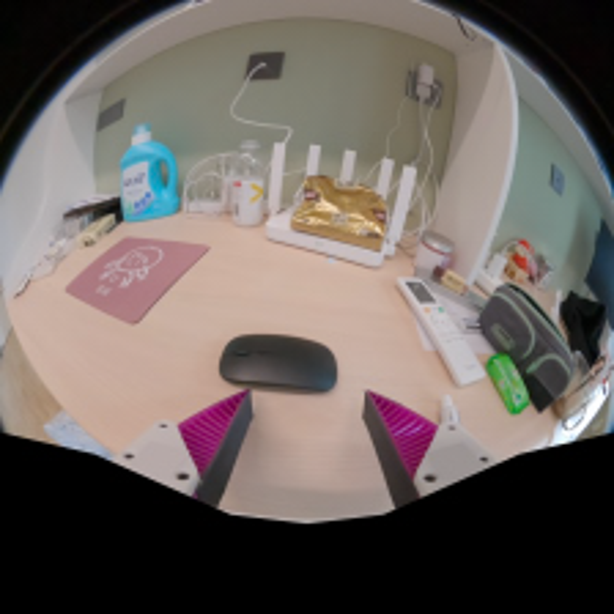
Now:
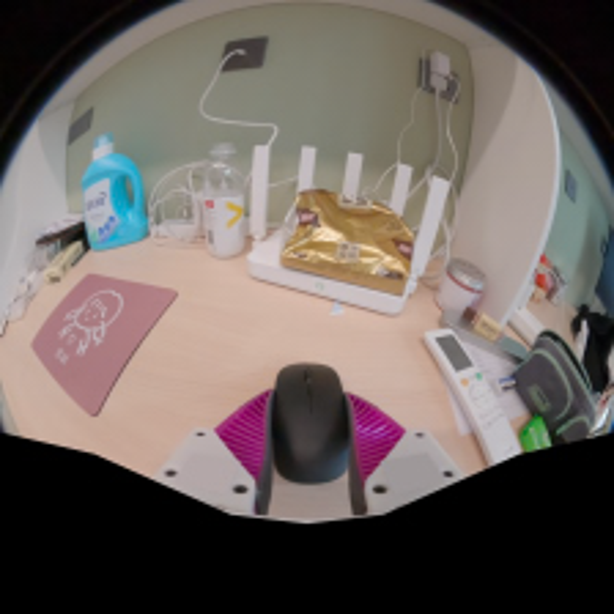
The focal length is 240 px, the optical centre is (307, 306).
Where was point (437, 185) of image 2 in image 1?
[407, 171]
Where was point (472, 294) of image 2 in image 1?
[442, 256]
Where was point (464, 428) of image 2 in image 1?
[429, 347]
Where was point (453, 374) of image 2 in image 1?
[418, 305]
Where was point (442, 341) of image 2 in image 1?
[412, 285]
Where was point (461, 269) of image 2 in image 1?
[433, 238]
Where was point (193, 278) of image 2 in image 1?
[221, 239]
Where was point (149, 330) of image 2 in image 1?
[187, 269]
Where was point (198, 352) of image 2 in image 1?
[227, 280]
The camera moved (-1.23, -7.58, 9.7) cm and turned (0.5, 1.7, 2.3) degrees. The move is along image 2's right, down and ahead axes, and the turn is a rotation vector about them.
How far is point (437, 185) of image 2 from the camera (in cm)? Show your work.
In image 1: (407, 171)
Lens distortion: too large to triangulate
Depth by eye ≈ 23.0 cm
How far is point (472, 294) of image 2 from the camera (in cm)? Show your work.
In image 1: (442, 256)
Lens distortion: too large to triangulate
Depth by eye ≈ 27.6 cm
